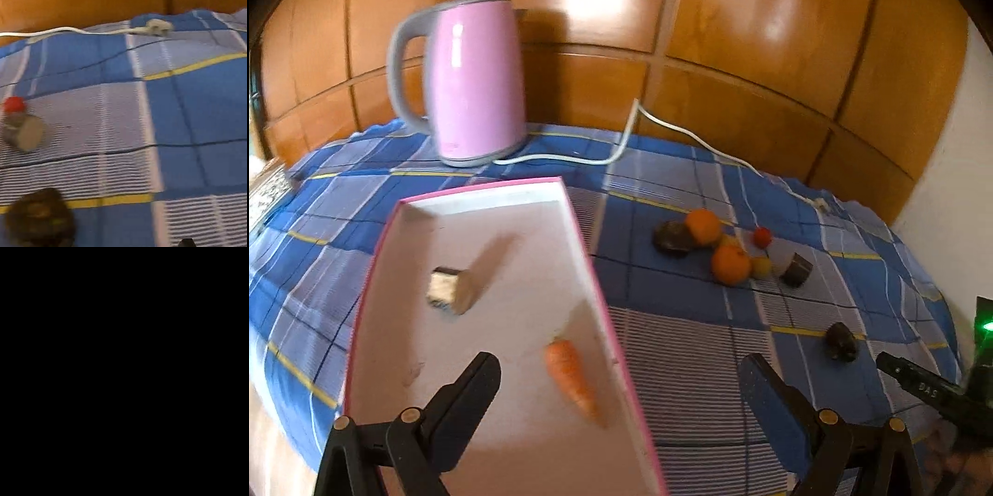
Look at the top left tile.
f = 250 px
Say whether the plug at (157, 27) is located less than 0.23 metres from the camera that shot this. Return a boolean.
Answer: False
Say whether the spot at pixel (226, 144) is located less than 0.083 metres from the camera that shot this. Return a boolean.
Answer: False
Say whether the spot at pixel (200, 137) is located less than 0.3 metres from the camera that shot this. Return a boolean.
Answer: True
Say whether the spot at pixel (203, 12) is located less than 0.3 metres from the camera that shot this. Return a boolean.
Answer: False
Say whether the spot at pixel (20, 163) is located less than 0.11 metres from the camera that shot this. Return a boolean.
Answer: False
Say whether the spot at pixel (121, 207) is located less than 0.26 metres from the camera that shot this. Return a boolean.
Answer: True
